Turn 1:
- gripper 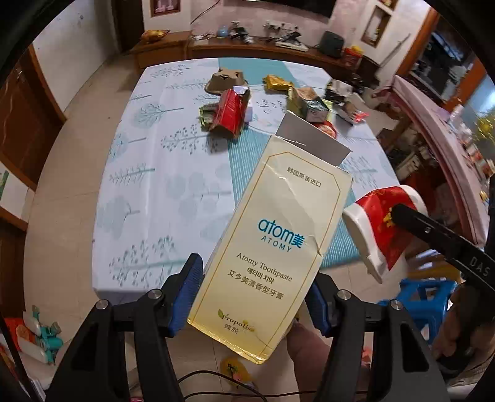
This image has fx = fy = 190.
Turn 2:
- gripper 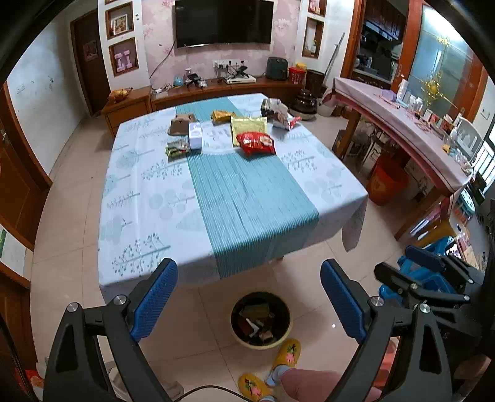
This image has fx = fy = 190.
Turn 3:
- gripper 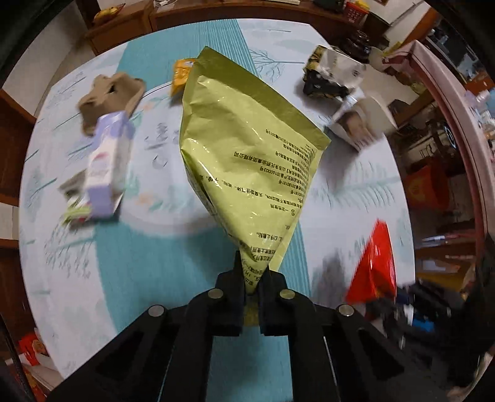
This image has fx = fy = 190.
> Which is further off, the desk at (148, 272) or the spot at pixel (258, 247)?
desk at (148, 272)
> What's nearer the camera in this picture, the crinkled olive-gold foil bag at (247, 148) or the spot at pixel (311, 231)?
crinkled olive-gold foil bag at (247, 148)
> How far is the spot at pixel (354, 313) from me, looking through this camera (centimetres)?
5.7
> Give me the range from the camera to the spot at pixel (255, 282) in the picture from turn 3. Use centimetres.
8.7
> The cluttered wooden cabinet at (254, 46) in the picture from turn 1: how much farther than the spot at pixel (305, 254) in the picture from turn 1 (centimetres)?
112.1
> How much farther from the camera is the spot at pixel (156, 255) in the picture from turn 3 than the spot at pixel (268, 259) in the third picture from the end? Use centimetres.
7.8
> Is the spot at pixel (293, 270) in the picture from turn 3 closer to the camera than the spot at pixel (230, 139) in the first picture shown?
yep
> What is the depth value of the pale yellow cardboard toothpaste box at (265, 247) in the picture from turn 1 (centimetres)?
8.8
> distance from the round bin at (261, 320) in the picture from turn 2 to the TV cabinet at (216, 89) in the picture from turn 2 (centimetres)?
192.0
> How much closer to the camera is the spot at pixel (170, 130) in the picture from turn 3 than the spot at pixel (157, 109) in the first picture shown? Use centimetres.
16.5
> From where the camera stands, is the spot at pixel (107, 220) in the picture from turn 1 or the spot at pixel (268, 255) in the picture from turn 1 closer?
spot at pixel (268, 255) in the picture from turn 1
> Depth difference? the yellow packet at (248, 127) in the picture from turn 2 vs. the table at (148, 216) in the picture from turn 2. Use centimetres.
17.3
